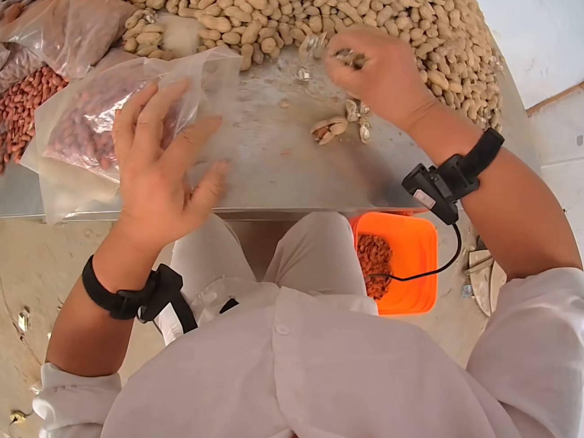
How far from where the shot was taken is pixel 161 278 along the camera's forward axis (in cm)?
26.9

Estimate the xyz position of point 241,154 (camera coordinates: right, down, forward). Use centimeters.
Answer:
(-5.3, -6.7, 28.1)

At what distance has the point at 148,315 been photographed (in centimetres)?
27.8

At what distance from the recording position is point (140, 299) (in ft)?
0.765

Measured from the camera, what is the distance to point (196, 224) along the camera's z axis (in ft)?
0.759

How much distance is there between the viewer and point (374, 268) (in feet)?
3.408

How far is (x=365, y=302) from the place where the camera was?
475 mm

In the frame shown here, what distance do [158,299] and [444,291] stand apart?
132.9cm

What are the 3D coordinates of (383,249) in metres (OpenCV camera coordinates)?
(0.372, 0.122, 1.076)

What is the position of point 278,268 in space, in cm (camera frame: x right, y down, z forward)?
(-2.9, 10.9, 60.3)

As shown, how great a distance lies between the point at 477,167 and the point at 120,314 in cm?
35.9

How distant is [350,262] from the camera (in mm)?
553

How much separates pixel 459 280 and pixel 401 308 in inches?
23.13

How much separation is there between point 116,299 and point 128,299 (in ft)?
0.039

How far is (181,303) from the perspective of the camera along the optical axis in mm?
459

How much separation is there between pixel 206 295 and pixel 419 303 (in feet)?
2.374

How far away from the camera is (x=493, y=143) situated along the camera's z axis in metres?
0.194

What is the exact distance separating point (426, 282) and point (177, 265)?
0.756m
